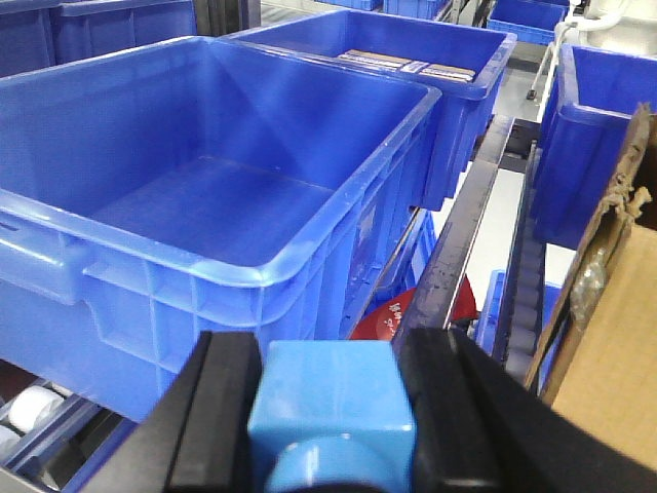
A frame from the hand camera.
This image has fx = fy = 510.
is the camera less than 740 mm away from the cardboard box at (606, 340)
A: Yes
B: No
A: Yes
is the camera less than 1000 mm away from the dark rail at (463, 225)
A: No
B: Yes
B: Yes
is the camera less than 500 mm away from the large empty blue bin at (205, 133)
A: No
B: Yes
A: No
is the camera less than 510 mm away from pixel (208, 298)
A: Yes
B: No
A: Yes
